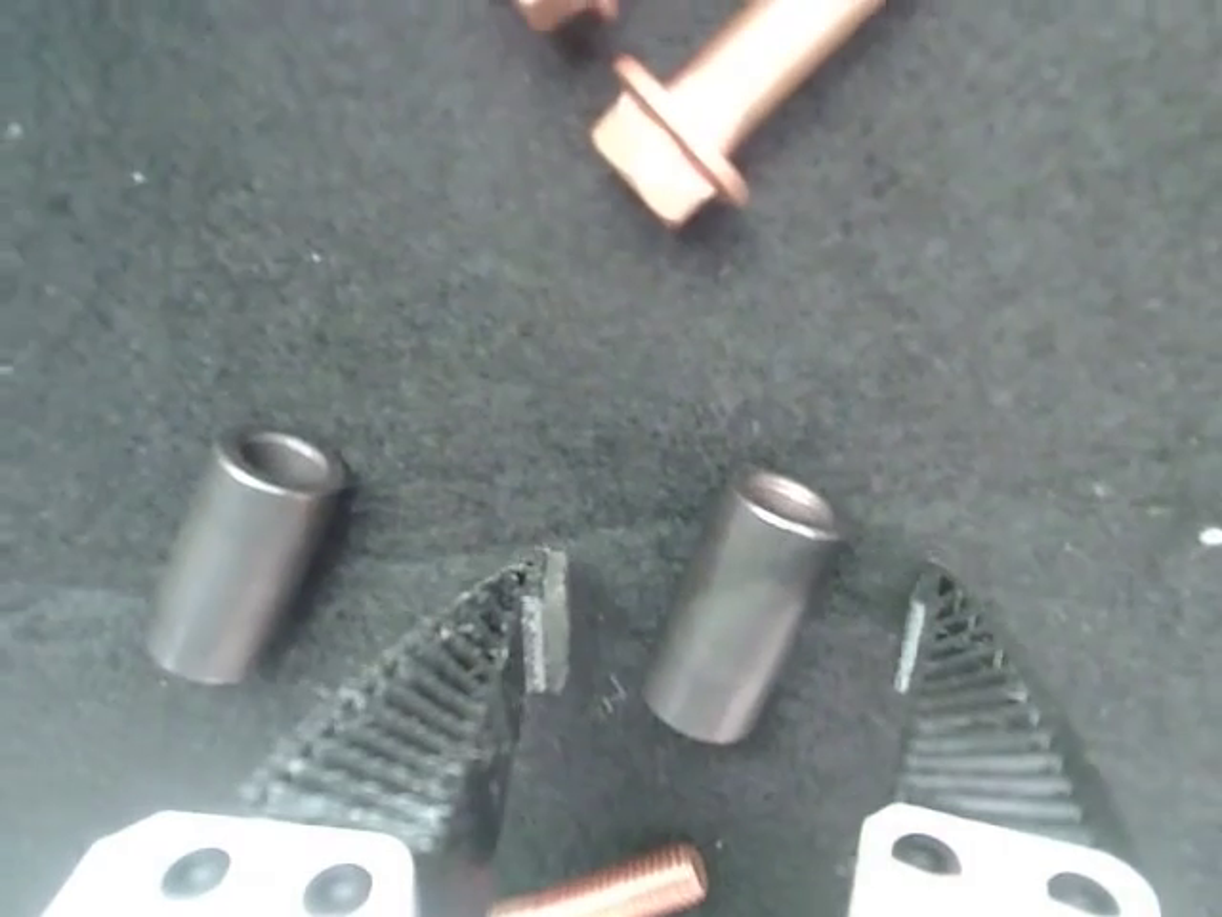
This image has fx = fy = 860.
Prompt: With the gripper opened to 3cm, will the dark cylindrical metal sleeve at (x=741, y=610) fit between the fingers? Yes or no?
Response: Yes

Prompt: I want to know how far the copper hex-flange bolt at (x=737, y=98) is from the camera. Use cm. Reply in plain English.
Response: The range from the camera to the copper hex-flange bolt at (x=737, y=98) is 10.3cm.

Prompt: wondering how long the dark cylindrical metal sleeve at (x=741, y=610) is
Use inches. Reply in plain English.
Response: Tip to tip, the dark cylindrical metal sleeve at (x=741, y=610) measures about 1.6in.

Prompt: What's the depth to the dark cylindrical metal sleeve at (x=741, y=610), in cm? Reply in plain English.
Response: From the lens, the dark cylindrical metal sleeve at (x=741, y=610) is about 11.8cm away.

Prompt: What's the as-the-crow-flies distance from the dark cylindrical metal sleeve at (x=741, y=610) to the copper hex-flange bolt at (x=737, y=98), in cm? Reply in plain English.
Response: Going straight from the dark cylindrical metal sleeve at (x=741, y=610) to the copper hex-flange bolt at (x=737, y=98) covers 6.5cm.

